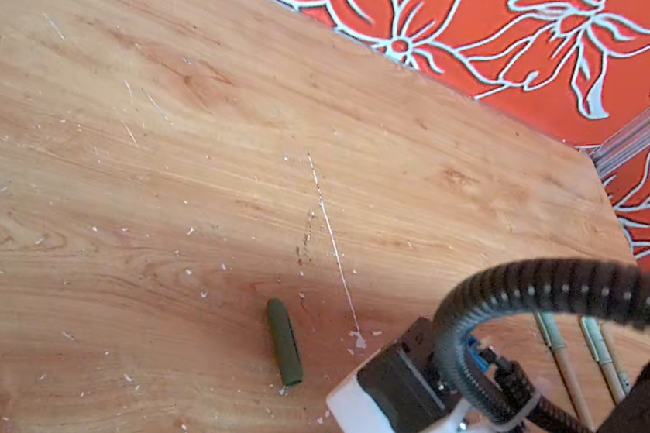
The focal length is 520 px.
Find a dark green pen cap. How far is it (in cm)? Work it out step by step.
Pixel: (283, 338)
Edge pixels: (272, 298), (294, 384)
Span in pixels = sqrt((294 - 272)^2 + (384 - 298)^2) = 89 px
True span: about 6.0 cm
Distance from the camera = focal length * true span / span in pixels = 520 * 6.0 / 89 = 35.1 cm
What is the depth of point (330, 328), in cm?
40.3
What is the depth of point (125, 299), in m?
0.324
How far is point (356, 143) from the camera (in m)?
0.529
